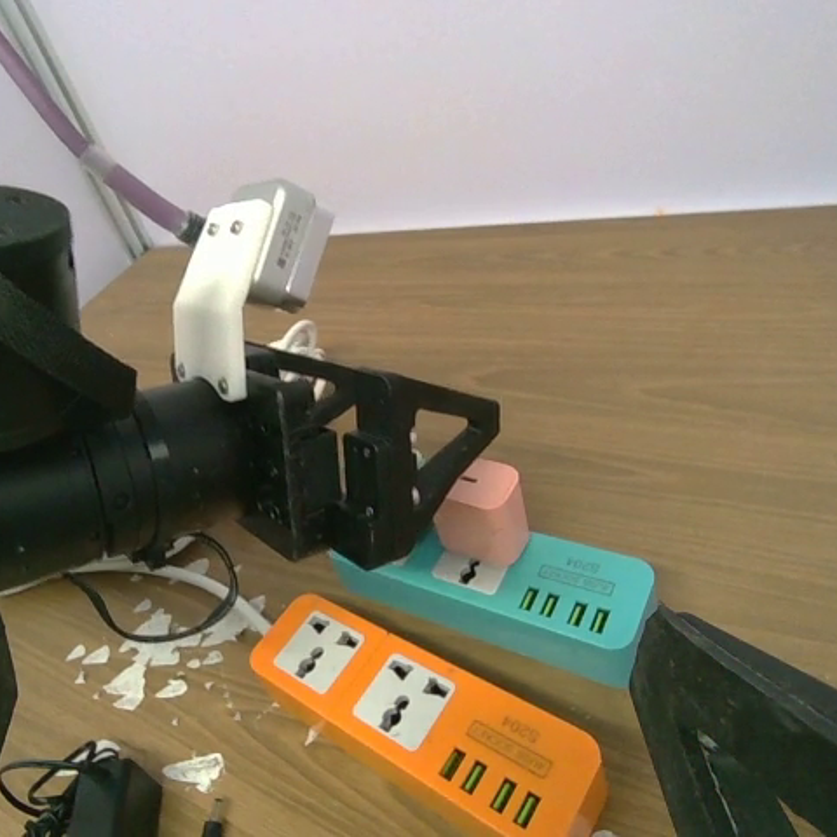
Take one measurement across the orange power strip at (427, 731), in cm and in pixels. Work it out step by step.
True size ≈ 5.3 cm
Endpoints: (400, 786), (460, 667)
Apparent size = √((460 - 400)² + (786 - 667)²) = 133 px
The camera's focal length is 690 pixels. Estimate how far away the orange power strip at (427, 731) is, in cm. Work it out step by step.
Depth = focal length × true size / apparent size = 690 × 5.3 / 133 = 27.5 cm
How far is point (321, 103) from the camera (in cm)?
67.5
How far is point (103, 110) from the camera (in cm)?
81.3
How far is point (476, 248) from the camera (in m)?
0.63
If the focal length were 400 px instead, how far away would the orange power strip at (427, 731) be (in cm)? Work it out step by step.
Depth = focal length × true size / apparent size = 400 × 5.3 / 133 = 15.9 cm
